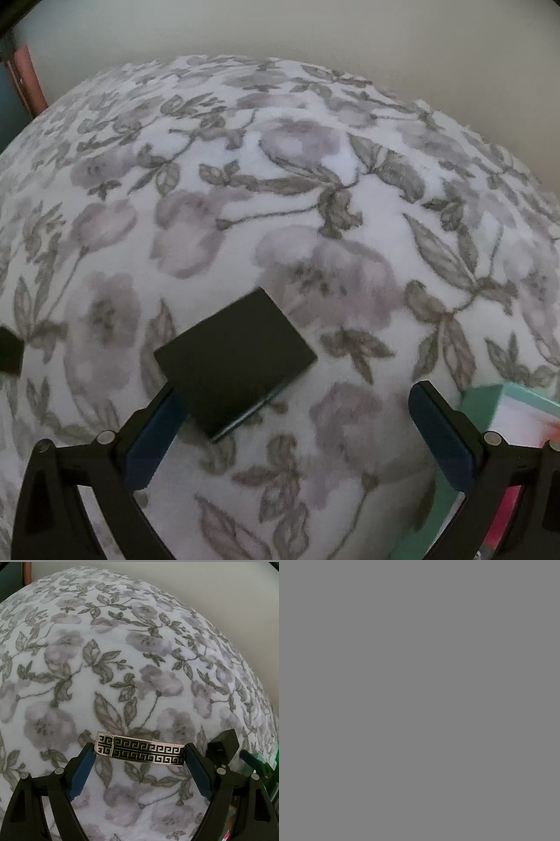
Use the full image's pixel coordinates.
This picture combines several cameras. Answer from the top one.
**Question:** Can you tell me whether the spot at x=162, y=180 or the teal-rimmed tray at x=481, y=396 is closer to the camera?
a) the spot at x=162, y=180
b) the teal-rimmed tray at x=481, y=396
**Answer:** b

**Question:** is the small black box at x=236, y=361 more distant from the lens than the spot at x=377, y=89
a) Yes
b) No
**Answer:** b

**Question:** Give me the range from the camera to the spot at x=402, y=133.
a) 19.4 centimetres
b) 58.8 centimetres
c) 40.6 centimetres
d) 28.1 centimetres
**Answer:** a

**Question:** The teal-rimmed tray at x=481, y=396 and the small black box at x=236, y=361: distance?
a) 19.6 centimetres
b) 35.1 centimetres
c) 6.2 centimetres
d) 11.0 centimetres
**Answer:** d

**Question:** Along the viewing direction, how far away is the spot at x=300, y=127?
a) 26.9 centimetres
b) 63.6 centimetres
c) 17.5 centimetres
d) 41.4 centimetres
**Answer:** c

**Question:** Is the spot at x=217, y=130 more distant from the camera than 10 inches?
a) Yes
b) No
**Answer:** b

